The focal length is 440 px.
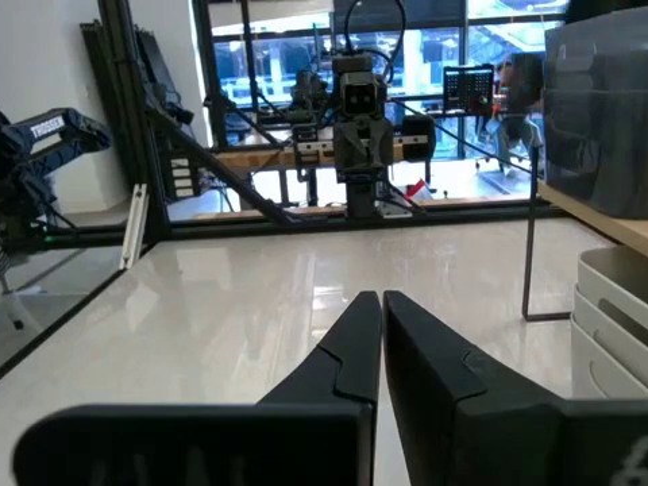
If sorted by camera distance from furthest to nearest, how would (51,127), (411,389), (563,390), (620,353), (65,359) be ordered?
(51,127), (65,359), (563,390), (620,353), (411,389)

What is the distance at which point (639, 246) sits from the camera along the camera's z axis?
0.858ft

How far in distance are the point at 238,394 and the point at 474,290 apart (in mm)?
289

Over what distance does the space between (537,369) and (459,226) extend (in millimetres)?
367

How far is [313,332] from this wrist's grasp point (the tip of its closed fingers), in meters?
0.354

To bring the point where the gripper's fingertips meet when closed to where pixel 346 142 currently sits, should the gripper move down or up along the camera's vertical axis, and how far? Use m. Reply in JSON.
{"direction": "up", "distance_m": 0.151}

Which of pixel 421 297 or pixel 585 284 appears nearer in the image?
pixel 585 284

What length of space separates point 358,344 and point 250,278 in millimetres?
526

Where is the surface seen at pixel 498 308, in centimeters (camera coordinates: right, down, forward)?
(18.9, 7.1, 46.6)

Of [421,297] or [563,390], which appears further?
[421,297]

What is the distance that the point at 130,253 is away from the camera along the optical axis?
68.9 cm

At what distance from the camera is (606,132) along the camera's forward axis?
0.277 meters

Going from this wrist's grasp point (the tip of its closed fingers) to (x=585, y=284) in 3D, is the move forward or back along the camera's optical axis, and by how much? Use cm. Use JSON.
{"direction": "forward", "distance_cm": 16.3}

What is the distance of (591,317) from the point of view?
0.875ft

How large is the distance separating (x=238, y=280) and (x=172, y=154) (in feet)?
1.078

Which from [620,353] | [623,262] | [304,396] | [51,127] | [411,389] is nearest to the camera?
[304,396]

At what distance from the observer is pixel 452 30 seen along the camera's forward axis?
3096mm

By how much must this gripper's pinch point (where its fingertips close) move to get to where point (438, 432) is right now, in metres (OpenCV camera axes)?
(0.001, 0.011, -0.041)

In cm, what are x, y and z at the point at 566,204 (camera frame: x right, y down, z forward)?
(19.7, -3.1, 34.6)

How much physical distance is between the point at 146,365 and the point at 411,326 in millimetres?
400

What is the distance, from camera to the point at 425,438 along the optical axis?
0.073 meters

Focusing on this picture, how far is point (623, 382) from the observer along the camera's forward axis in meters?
0.241

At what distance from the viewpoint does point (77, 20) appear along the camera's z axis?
3075 millimetres

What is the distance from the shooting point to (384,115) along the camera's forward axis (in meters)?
0.572

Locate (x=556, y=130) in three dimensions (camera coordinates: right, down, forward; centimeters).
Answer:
(18.6, -9.0, 34.1)

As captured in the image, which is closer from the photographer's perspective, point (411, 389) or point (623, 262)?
point (411, 389)
